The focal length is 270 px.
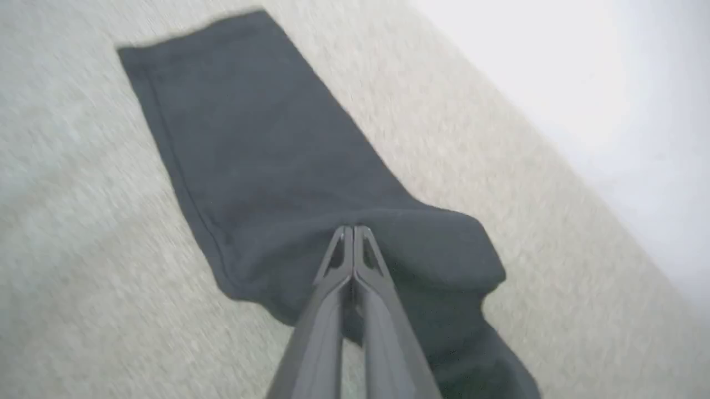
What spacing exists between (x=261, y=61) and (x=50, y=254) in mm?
149

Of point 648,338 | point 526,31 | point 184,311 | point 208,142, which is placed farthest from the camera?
point 526,31

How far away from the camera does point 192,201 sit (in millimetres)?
136

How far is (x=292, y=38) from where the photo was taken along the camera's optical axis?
0.182 metres

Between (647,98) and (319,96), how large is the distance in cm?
31.1

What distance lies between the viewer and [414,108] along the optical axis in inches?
7.34

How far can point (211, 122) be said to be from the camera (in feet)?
0.493

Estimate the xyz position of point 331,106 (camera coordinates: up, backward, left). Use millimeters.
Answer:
(57, -169, 13)

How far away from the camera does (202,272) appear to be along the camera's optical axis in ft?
0.425

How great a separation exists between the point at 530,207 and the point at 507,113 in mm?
77

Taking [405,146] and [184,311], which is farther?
[405,146]

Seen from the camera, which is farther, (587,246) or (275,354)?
(587,246)

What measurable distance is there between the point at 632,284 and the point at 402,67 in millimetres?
223

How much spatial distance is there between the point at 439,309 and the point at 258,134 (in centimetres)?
13.4

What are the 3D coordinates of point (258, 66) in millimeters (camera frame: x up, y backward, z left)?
(82, -168, 58)

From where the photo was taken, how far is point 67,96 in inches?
5.71

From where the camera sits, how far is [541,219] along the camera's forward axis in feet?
0.596

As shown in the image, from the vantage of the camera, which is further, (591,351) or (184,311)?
(591,351)

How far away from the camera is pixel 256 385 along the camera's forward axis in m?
0.121

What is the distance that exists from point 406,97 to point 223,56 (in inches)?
4.71

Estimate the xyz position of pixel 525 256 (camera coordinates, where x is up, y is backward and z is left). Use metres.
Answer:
(-0.036, -0.168, -0.107)

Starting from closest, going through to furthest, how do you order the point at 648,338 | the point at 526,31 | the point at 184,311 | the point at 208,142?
the point at 184,311 < the point at 208,142 < the point at 648,338 < the point at 526,31

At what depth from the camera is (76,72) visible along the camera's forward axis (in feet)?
0.491
